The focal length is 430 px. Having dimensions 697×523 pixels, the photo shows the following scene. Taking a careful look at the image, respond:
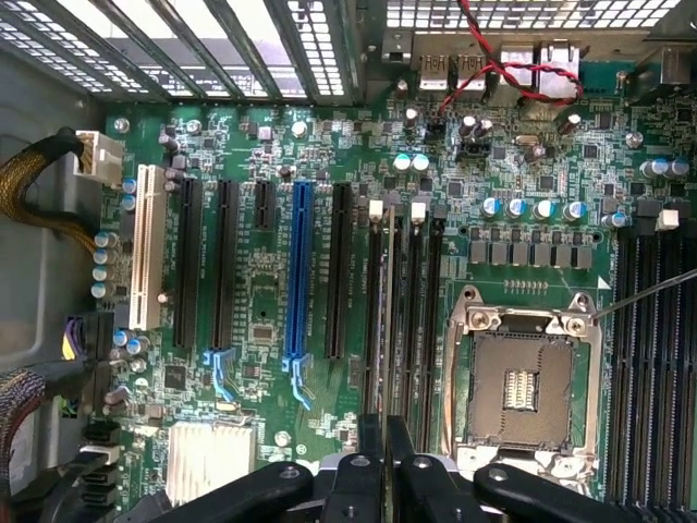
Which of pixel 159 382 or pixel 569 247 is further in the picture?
pixel 159 382

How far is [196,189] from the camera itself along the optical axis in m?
0.226

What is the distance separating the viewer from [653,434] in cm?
21.0

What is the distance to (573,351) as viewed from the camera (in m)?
0.214

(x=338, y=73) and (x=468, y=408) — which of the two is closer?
(x=338, y=73)

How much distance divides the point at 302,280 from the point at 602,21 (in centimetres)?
17.5

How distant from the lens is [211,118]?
0.767ft

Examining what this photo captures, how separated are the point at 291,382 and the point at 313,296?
0.155 ft

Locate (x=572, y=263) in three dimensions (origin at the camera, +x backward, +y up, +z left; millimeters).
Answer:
(-213, 2, -112)

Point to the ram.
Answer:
[388,329]

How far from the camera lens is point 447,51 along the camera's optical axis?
0.666 feet

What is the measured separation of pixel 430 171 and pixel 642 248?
11.1 cm

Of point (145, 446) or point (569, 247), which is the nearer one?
point (569, 247)

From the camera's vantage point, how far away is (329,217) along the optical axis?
22.8 cm

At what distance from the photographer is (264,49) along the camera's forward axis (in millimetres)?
176

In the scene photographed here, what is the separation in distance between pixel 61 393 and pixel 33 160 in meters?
0.096

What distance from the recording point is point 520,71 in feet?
0.630

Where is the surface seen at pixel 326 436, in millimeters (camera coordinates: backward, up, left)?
(-227, -90, 11)

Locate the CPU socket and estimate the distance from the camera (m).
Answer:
(523,381), 0.217 m
